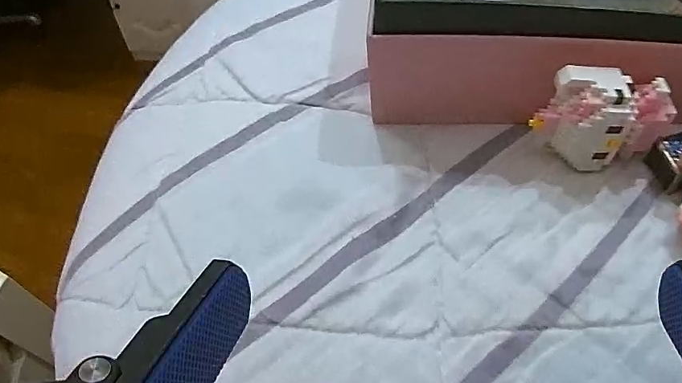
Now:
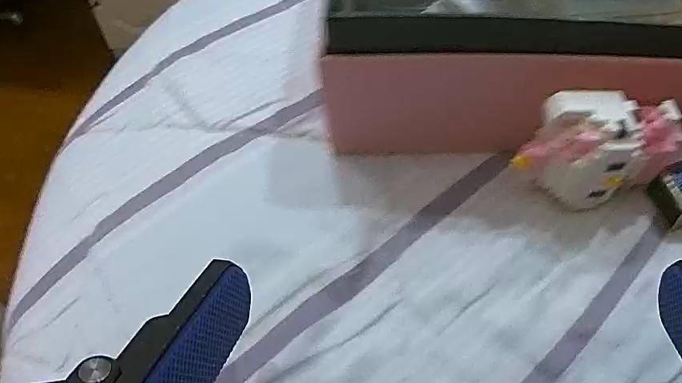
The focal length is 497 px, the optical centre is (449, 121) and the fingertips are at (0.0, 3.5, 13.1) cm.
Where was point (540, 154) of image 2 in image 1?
[551, 117]
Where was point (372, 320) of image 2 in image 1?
[411, 256]
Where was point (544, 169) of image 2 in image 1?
[555, 131]
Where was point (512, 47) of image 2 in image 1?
[529, 31]
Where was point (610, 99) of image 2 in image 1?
[610, 74]
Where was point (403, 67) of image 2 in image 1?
[438, 45]
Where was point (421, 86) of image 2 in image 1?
[453, 62]
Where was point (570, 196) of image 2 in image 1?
[577, 157]
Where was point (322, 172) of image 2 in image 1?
[365, 136]
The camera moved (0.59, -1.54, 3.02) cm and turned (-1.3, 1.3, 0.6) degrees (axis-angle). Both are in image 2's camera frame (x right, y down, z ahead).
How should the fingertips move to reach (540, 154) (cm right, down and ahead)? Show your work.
In image 1: (551, 117)
Lens distortion: small
With the camera's turn undone = (551, 117) rotated by (1.3, -1.3, -0.6) degrees = (539, 105)
Shift in y = 105 - 154 = -49 px
Pixels from centre = 105 - 121 = -16 px
Depth = (focal length * move down - pixels from centre * move ahead) / shift = (497 * (-1.54) - (-16) * 3.02) / (-49) = (-765.38 - (-48.32)) / (-49) = -717.06 / (-49) = 14.6 cm
Right of the camera = (x - centre x) * depth / focal length = (540 - 449) * 14.6 / 497 = 2.7 cm
Down from the camera = (y - centre y) * depth / focal length = (154 - 121) * 14.6 / 497 = 1.0 cm
Offset = (right, down, depth) - fingertips = (2.7, 1.0, 14.6) - (0.0, 3.5, 13.1) = (2.7, -2.5, 1.5) cm
Would closing now pinch that exact spot? no
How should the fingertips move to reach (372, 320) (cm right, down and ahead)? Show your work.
In image 1: (411, 256)
Lens distortion: too large to triangulate
Depth ~ 13.3 cm
Right of the camera ~ -2.2 cm
Down from the camera ~ 5.7 cm
Offset = (right, down, depth) - fingertips = (-2.2, 5.7, 13.3) - (0.0, 3.5, 13.1) = (-2.2, 2.2, 0.2) cm
Would closing now pinch that exact spot? no
